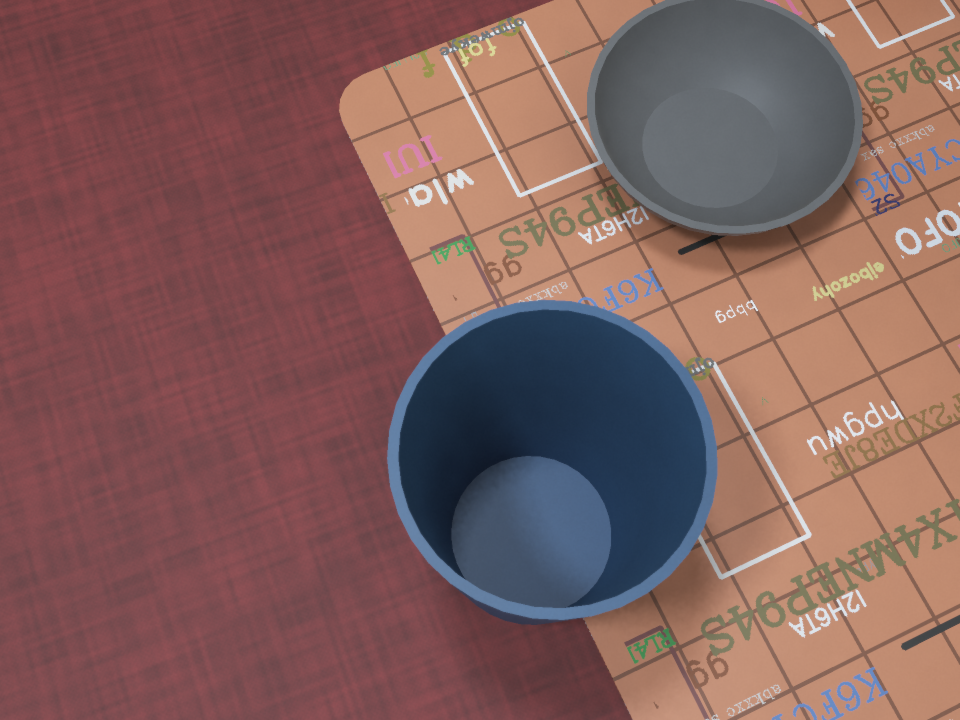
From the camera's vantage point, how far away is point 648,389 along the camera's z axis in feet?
1.183

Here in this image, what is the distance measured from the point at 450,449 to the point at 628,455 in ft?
0.189

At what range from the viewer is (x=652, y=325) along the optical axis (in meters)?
0.465

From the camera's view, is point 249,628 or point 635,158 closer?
point 249,628

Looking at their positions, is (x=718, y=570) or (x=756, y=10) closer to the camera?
(x=718, y=570)

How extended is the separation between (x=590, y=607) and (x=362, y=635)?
0.132m

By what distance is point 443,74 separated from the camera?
1.644ft

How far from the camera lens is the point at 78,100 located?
1.626 ft

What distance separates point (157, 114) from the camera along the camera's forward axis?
494 millimetres

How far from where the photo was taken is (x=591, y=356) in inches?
14.43

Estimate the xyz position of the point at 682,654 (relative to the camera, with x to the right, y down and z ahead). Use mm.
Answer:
(70, 102, 425)

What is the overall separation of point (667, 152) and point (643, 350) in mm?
162

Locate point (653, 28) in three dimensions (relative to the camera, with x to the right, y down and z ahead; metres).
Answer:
(0.068, -0.129, 0.479)

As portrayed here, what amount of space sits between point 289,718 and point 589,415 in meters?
0.145

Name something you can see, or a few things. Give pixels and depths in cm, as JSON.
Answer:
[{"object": "cup", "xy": [552, 461], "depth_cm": 44.3}]

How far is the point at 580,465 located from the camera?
436 mm

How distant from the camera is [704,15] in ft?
1.581

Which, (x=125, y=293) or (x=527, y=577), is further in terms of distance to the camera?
(x=125, y=293)
